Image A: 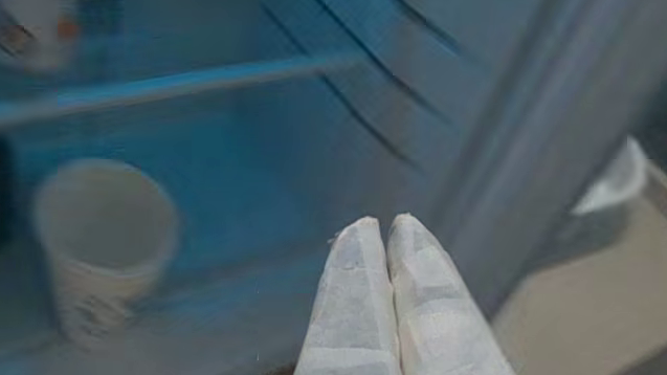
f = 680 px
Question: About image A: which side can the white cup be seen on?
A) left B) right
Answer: A)

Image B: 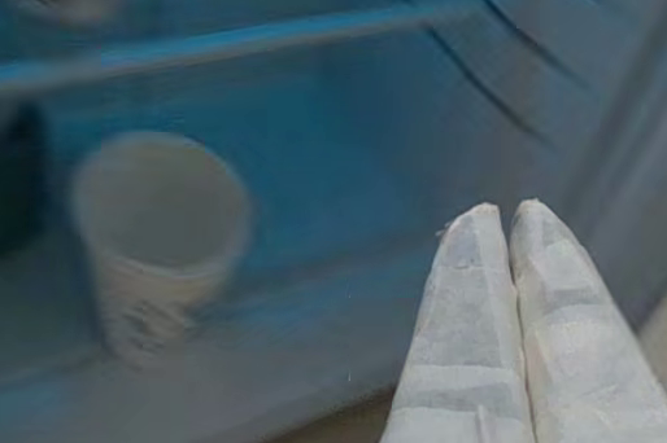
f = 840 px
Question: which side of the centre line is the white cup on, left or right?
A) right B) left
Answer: B)

